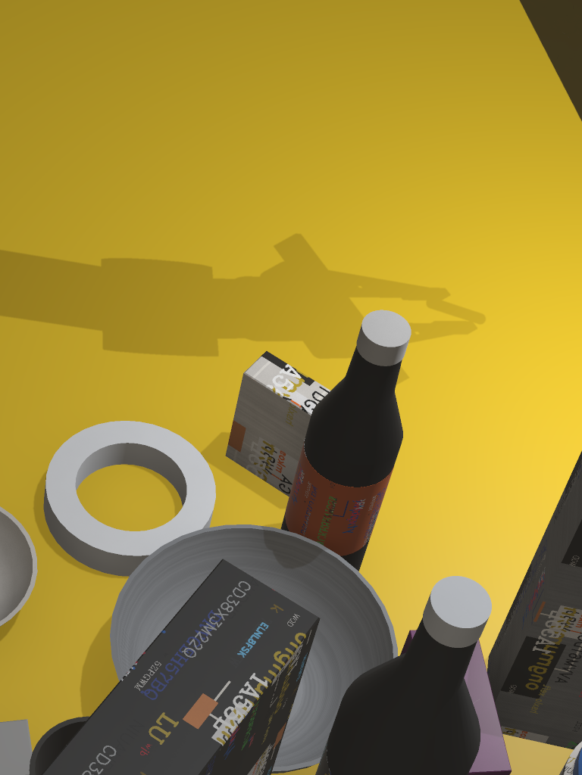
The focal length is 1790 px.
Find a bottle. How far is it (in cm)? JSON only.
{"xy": [352, 445], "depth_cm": 110.6}
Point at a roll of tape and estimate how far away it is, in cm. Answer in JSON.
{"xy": [125, 449], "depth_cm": 124.6}
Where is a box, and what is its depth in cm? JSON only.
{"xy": [273, 420], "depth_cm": 122.2}
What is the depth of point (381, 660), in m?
1.135
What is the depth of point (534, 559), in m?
1.110
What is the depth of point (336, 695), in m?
1.147
